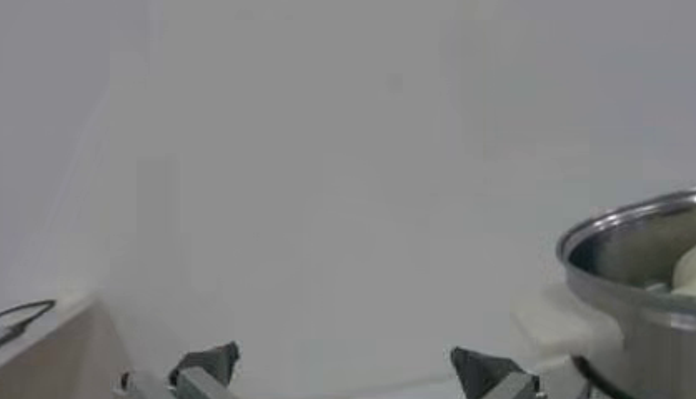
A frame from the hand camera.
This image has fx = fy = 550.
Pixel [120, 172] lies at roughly 67.7 cm from the camera.
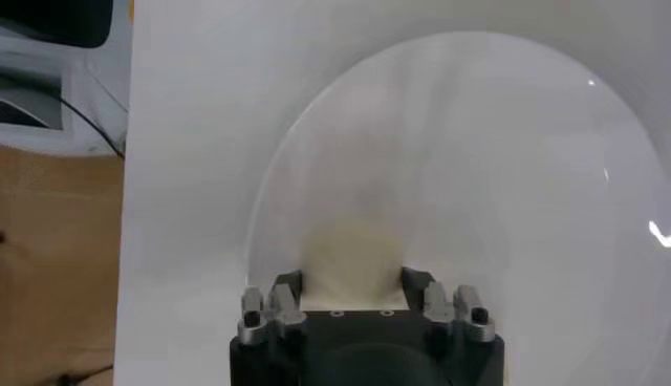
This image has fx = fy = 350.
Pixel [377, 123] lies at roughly 23.1 cm from the camera.
